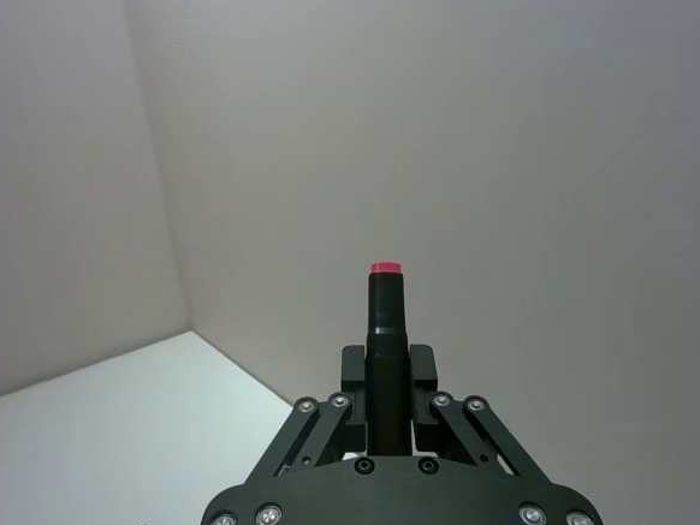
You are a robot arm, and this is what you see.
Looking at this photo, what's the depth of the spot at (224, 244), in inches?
27.9 inches, roughly.

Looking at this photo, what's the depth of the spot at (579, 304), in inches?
11.4 inches, roughly.

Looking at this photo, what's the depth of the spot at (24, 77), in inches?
27.9 inches, roughly.

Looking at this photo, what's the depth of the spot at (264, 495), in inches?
4.4 inches, roughly.

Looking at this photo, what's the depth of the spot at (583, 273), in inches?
11.0 inches, roughly.

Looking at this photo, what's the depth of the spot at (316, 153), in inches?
18.3 inches, roughly.

